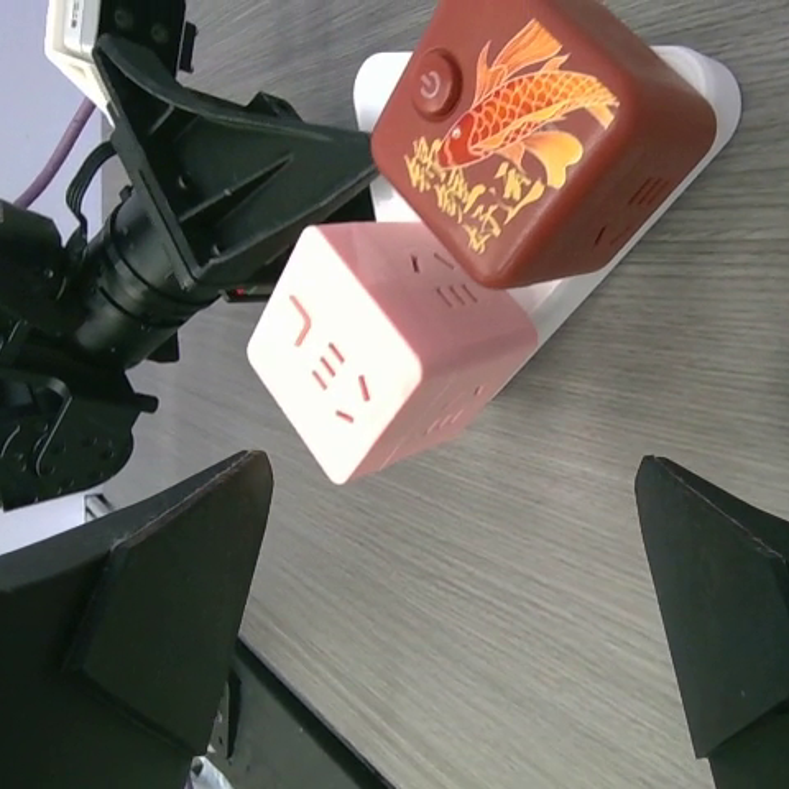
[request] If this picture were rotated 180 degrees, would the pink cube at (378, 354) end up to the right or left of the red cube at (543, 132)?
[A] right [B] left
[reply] [A] right
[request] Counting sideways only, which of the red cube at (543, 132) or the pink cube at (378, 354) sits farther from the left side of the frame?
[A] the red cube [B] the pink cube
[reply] [A] the red cube
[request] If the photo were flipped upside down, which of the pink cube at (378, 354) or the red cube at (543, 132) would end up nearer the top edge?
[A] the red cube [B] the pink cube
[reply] [B] the pink cube
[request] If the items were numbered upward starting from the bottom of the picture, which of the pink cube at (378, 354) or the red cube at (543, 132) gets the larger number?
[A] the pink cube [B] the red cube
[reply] [B] the red cube
